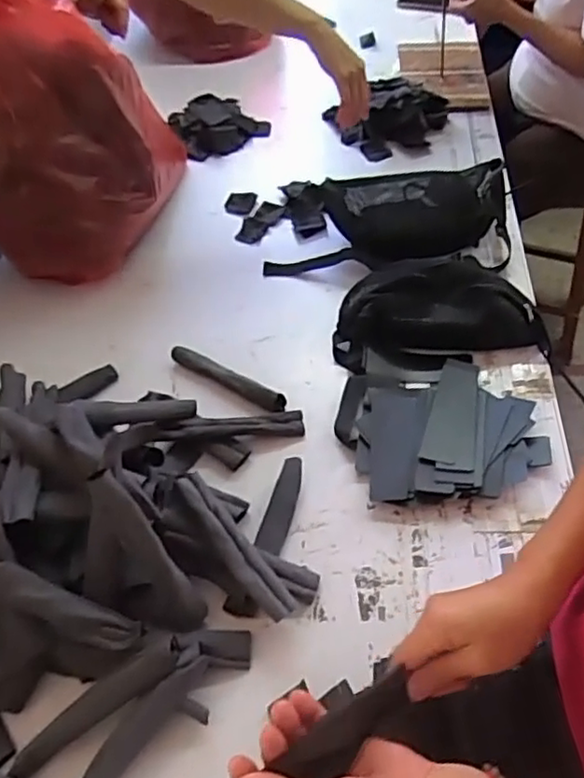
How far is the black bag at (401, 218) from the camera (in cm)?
100.7
